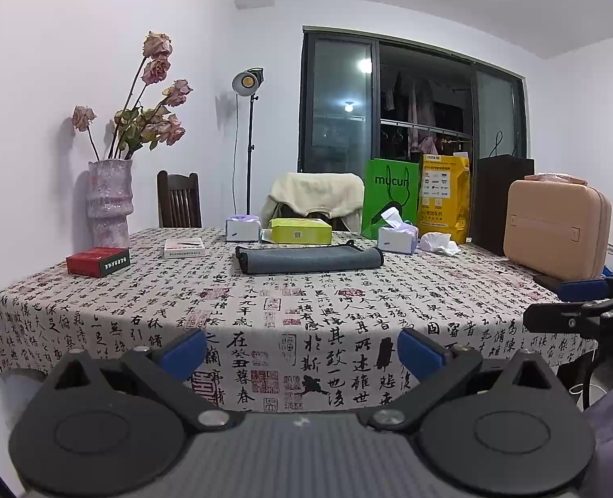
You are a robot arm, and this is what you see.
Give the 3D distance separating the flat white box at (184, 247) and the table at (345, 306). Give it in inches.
16.4 in or so.

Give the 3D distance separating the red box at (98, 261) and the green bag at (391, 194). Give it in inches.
34.0 in or so.

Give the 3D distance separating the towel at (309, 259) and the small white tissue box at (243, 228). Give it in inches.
13.1 in or so.

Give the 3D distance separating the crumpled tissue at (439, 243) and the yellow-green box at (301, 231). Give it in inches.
15.7 in or so.

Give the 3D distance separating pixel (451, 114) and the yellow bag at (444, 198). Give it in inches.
121.0 in or so.

